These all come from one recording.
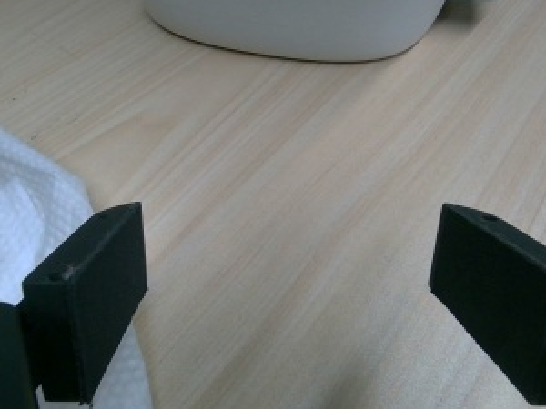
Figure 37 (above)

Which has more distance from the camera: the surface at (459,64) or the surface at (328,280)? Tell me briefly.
The surface at (459,64), I'd say.
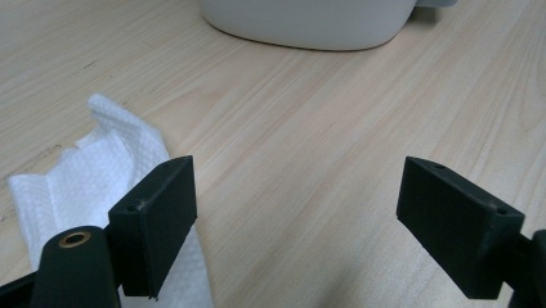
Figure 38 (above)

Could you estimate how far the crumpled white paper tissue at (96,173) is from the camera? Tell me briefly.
It's 15.4 cm away.
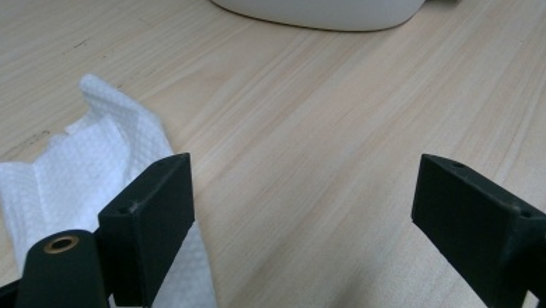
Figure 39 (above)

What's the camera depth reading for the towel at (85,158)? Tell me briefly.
15.5 cm from the camera.
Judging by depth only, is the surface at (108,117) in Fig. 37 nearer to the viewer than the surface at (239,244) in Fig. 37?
No.
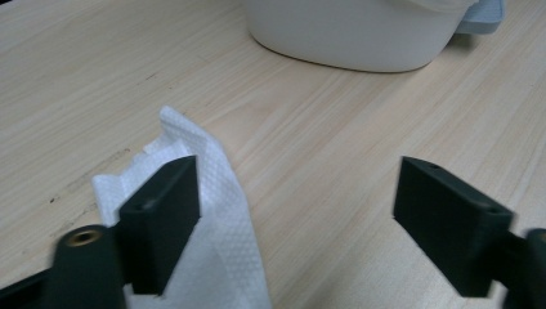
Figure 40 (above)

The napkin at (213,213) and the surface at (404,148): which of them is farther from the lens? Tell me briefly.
It's the surface at (404,148).
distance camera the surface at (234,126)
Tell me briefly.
Close to 20.5 cm.
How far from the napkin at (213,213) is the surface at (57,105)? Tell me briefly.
Roughly 17.8 cm in a straight line.
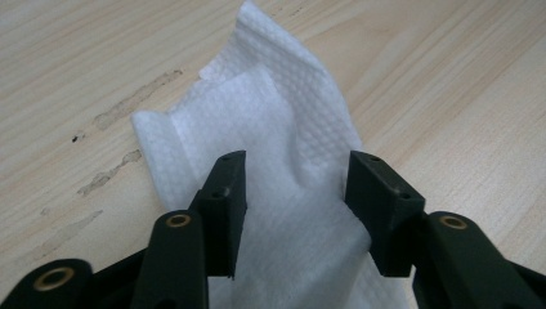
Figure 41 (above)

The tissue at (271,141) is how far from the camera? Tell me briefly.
11.3 cm, roughly.
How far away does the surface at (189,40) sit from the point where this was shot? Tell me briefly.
I'd say 14.0 cm.
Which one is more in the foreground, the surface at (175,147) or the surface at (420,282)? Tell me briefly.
Going with the surface at (420,282).
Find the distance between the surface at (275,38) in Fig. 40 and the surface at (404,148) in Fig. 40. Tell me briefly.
Close to 13.7 cm.
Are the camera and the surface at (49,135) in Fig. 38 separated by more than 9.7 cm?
Yes.
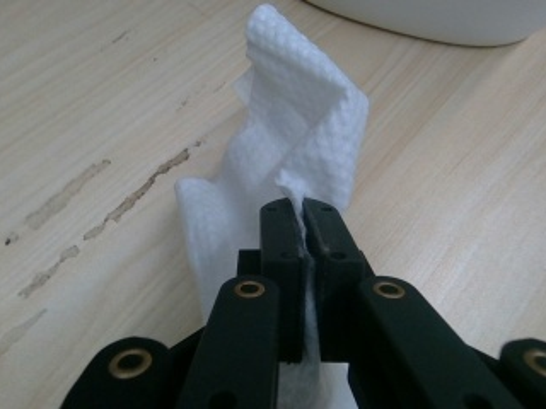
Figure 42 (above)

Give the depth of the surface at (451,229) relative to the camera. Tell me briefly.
Its depth is about 17.1 cm.
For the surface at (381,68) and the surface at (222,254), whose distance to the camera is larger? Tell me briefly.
The surface at (381,68), by depth.
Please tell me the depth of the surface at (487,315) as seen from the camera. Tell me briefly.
15.8 cm or so.
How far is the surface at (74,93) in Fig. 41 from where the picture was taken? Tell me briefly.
13.0 cm from the camera.
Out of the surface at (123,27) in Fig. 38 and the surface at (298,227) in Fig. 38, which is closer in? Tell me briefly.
Looks like the surface at (298,227) in Fig. 38.
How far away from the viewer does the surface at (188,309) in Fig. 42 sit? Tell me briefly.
Estimated at 15.0 cm.
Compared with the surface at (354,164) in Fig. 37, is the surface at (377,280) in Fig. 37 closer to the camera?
Yes.
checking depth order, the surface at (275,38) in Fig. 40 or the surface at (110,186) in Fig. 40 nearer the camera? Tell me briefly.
The surface at (110,186) in Fig. 40, I think.
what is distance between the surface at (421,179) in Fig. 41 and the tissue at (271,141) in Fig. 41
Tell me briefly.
Approximately 6.4 cm.
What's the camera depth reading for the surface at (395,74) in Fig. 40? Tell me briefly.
The depth is 22.9 cm.
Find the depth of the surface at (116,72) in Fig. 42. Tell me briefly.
19.3 cm, roughly.
